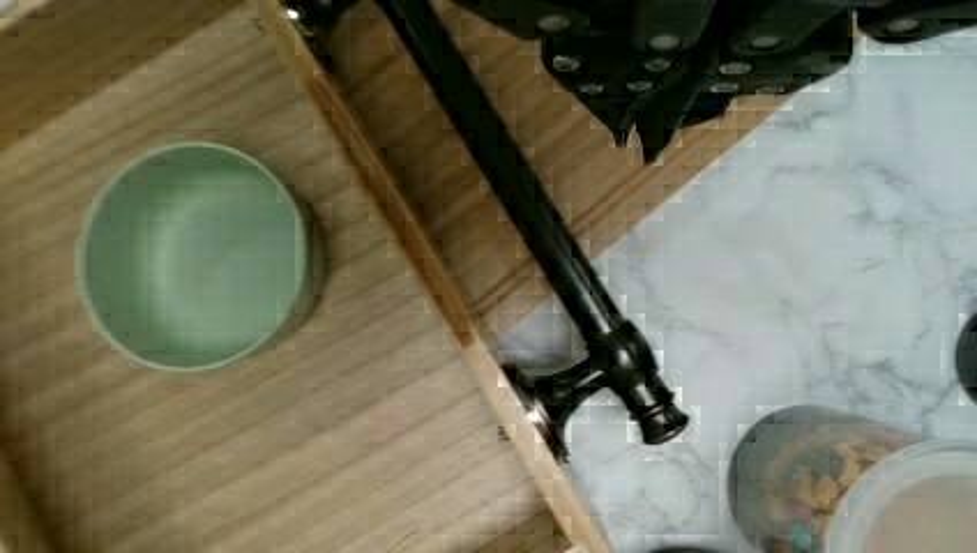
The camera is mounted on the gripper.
If the fingers spread to 8.1 in, is the pale green bowl at pixel (x=197, y=252) narrow enough for them?
(A) No (B) Yes
=> B
Which lateral direction should the pale green bowl at pixel (x=197, y=252) be displaced in so that it is horizontally centred in the frame, the camera remaining stationary?
(A) right (B) left
=> A
